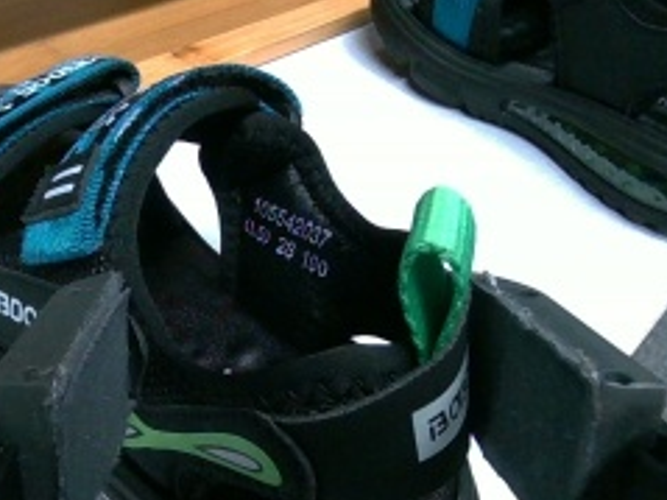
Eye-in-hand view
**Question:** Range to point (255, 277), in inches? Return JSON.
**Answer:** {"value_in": 5.4}

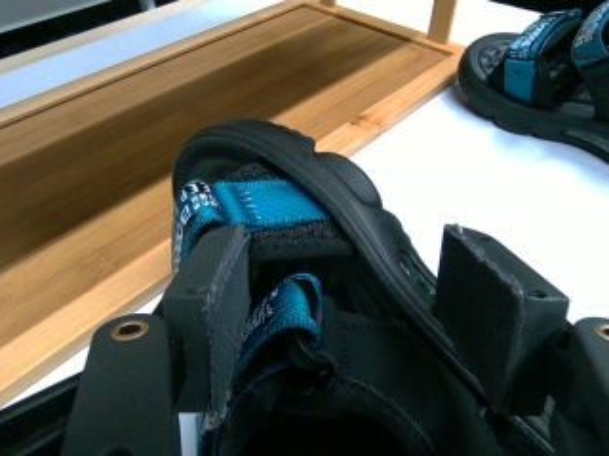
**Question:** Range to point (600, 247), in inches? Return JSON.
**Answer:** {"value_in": 8.8}

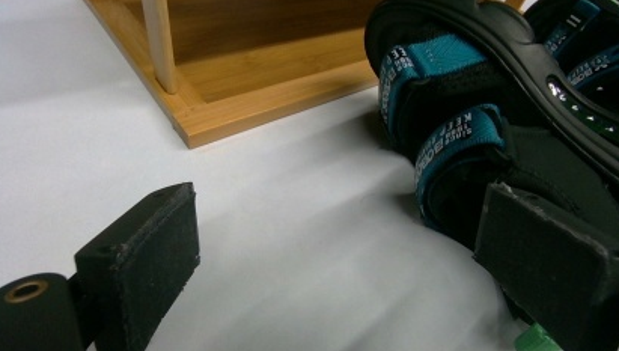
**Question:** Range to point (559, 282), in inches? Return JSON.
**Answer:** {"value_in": 2.7}

